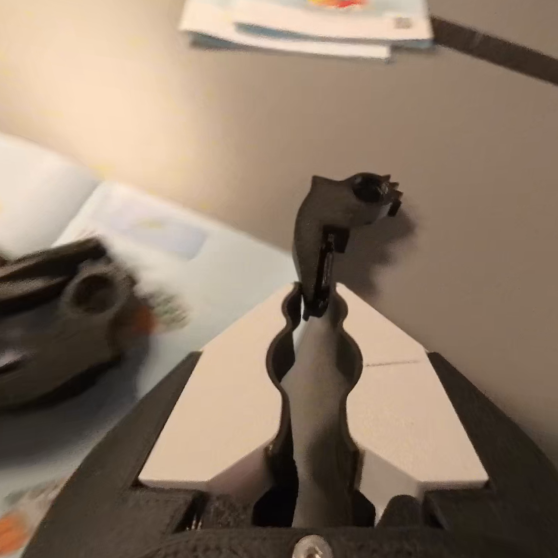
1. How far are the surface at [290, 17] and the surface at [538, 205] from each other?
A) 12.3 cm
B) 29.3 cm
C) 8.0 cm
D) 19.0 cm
D
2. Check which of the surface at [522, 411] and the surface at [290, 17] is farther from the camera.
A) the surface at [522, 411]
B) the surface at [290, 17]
B
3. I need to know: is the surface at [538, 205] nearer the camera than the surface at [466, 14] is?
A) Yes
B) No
A
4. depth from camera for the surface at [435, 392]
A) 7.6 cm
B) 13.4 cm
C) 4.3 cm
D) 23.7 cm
A
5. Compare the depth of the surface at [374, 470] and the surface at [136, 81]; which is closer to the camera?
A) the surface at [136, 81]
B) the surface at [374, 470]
B
